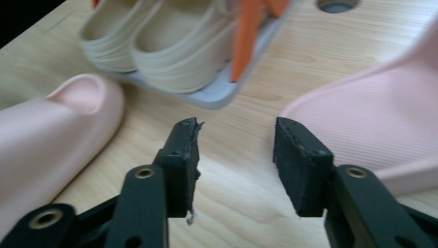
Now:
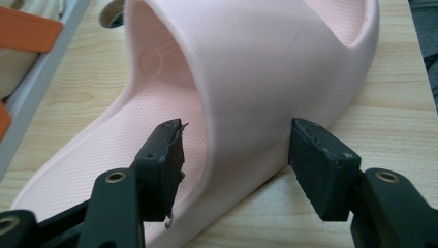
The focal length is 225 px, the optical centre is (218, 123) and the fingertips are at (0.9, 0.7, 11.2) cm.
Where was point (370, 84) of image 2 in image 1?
out of view
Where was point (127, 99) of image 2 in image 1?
[375, 72]
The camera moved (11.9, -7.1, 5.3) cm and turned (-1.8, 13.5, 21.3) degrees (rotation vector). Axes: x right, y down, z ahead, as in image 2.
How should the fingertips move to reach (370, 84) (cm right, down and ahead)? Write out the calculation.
Match in image 1: out of view, so can't triangulate
Depth ~ 14.3 cm
Right of the camera = (x - centre x) * depth / focal length = (370 - 218) * 14.3 / 225 = 9.7 cm
Down from the camera = (y - centre y) * depth / focal length = (84 - 123) * 14.3 / 225 = -2.5 cm
Offset = (right, down, depth) - fingertips = (9.7, -2.5, 14.3) - (0.9, 0.7, 11.2) = (8.8, -3.2, 3.1) cm
Between the fingers? no
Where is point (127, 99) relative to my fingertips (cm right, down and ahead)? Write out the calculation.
Match in image 1: (375, 72)
Lens distortion: small
With the camera's turn undone = (375, 72) rotated by (1.8, -13.5, -21.3) degrees = (282, 31)
Parallax in x = 282 - 127 = 155 px
Pixels from centre = 282 - 218 = 64 px
Depth = (focal length * move right - pixels from centre * move ahead) / parallax = (225 * 11.9 - 64 * 5.3) / 155 = (2677.5 - 339.2) / 155 = 2338.3 / 155 = 15.1 cm
Right of the camera = (x - centre x) * depth / focal length = (127 - 218) * 15.1 / 225 = -6.1 cm
Down from the camera = (y - centre y) * depth / focal length = (99 - 123) * 15.1 / 225 = -1.6 cm
Offset = (right, down, depth) - fingertips = (-6.1, -1.6, 15.1) - (0.9, 0.7, 11.2) = (-7.0, -2.3, 3.9) cm
Between the fingers? no
